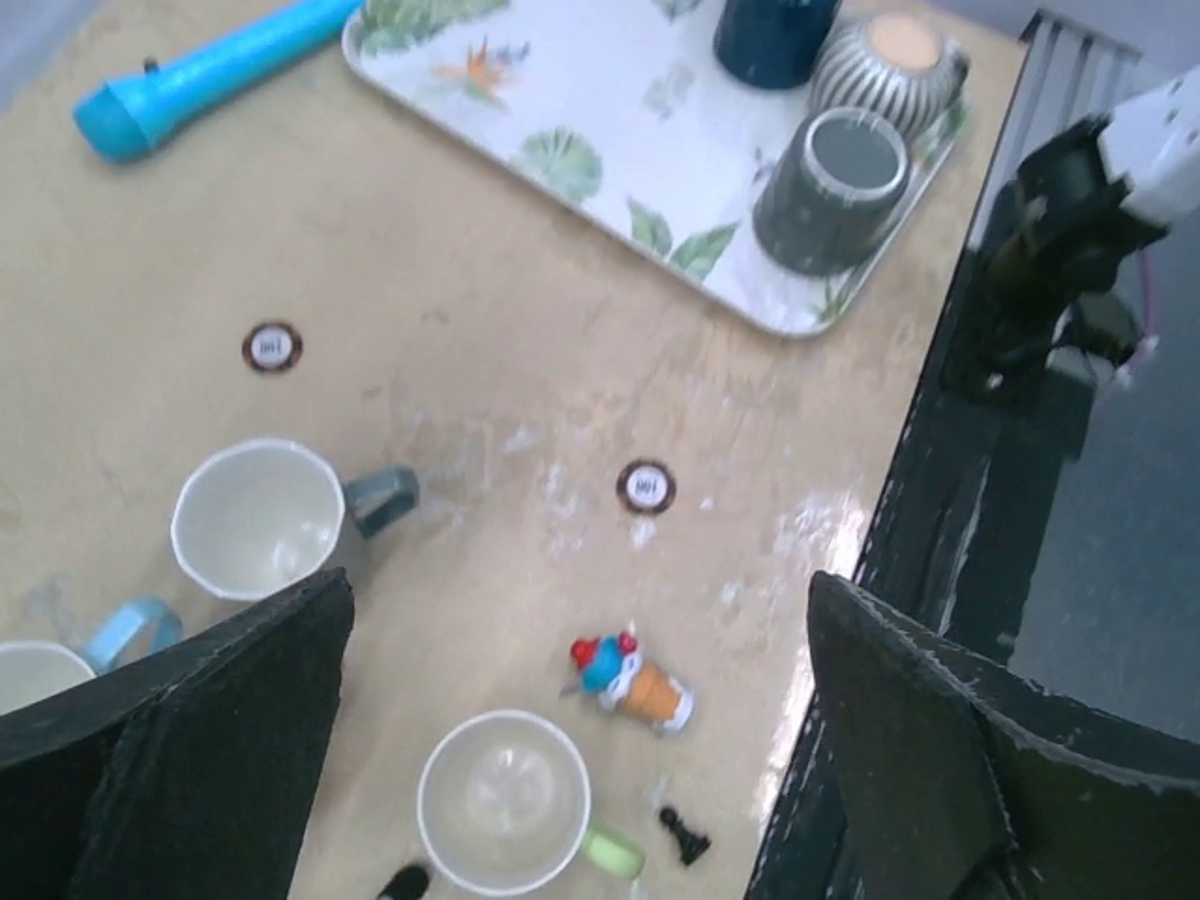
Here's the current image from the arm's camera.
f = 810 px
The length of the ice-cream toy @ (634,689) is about 7.5 centimeters.
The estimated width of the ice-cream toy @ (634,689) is 3.7 centimeters.
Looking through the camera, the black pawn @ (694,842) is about 45.4 centimeters away.
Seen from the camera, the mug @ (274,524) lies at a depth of 41.6 centimeters.
